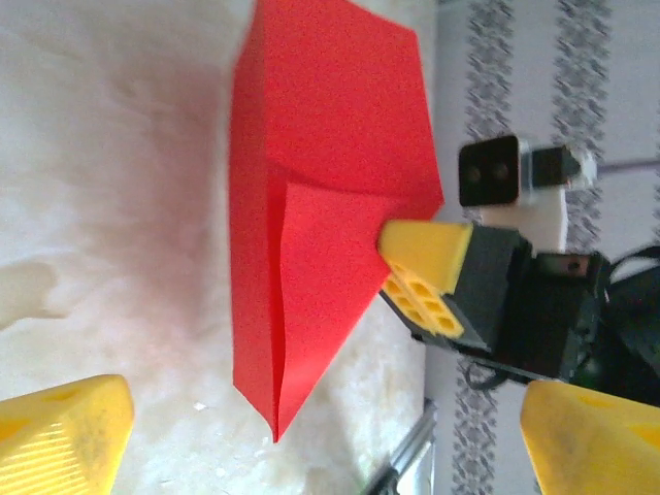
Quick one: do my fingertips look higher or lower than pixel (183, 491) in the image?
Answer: The fingertips are higher in the image.
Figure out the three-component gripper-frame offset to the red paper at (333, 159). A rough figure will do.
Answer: It's 3 mm right, 30 mm up and 106 mm forward.
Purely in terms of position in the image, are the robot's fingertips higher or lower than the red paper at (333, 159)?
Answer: The robot's fingertips are lower in the image.
